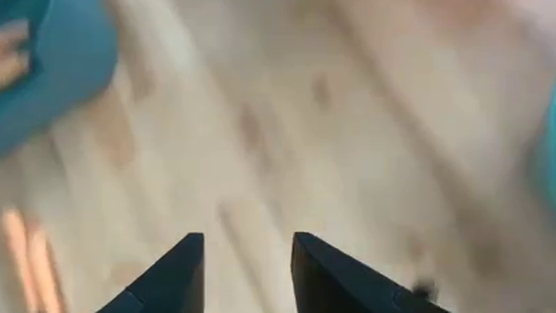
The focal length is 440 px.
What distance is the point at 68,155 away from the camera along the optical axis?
42.5 centimetres

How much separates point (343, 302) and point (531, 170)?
297 mm

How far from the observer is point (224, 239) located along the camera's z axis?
1.210 ft

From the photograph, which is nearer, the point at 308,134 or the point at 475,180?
the point at 475,180

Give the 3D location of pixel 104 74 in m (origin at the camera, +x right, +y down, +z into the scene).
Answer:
(-0.169, -0.080, 0.413)

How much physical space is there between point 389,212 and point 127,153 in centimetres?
24.1

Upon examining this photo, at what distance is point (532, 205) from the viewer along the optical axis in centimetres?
32.2

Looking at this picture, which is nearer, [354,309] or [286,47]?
[354,309]

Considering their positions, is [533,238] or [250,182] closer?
[533,238]

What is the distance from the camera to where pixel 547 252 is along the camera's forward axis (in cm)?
31.4

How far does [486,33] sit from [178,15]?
26.3cm

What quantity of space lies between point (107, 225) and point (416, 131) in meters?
0.28

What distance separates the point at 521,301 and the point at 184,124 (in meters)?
0.29

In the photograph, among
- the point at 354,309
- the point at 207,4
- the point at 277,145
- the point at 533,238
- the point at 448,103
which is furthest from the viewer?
the point at 207,4

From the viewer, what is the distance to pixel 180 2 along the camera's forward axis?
426mm

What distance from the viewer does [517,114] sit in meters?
0.34

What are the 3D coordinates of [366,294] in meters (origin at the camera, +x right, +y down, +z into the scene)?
(0.015, 0.023, 0.075)

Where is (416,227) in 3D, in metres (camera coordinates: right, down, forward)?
(0.100, 0.052, 0.336)

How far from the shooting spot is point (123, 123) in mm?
416

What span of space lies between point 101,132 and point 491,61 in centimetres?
34.1

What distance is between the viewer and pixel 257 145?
378 mm

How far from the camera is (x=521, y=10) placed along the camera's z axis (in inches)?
13.75

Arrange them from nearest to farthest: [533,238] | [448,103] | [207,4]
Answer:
[533,238], [448,103], [207,4]
